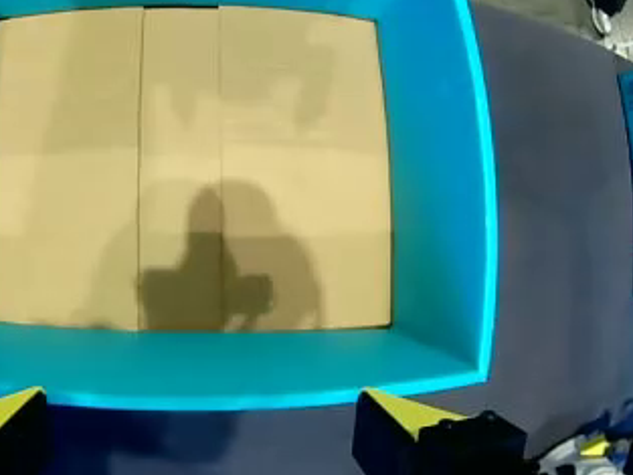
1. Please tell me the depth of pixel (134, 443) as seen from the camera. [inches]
Looks like 12.5 inches.
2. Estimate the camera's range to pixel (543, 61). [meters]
Estimated at 0.434 meters.
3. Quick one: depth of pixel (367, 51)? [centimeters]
It's roughly 36.4 centimeters from the lens.
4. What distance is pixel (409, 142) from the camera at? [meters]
0.331 meters from the camera.
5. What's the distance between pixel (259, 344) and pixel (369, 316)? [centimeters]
My estimate is 10.7 centimeters.
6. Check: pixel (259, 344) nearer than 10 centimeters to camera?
No
